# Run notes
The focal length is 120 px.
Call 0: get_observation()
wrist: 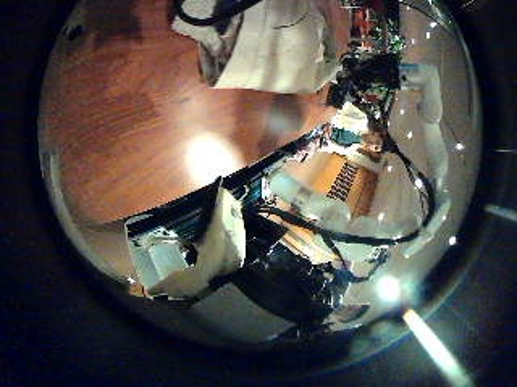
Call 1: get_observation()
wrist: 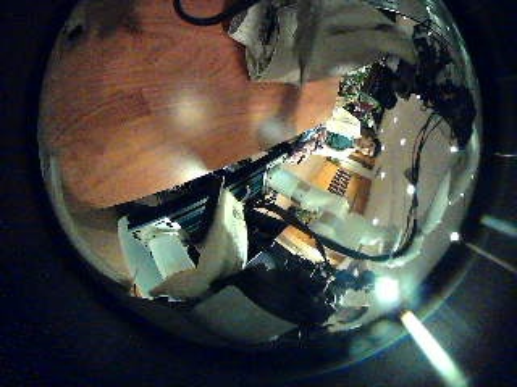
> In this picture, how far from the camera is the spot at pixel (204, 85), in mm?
149 millimeters
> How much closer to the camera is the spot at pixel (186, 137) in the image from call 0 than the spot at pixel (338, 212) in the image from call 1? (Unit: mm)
157 millimeters
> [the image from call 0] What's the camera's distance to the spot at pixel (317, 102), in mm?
400 millimeters
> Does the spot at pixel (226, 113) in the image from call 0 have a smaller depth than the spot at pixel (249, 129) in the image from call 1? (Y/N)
Y
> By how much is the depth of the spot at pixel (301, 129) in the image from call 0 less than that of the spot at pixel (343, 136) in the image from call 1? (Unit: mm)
698 millimeters
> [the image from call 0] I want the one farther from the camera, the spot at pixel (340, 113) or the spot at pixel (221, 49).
the spot at pixel (340, 113)
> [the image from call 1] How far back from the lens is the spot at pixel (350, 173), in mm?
4722 millimeters
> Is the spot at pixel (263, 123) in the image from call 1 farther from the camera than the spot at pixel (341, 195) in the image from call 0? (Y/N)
N
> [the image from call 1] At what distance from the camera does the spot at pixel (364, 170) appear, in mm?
4288 millimeters
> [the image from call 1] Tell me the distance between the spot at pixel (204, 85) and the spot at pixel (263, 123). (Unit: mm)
151 millimeters
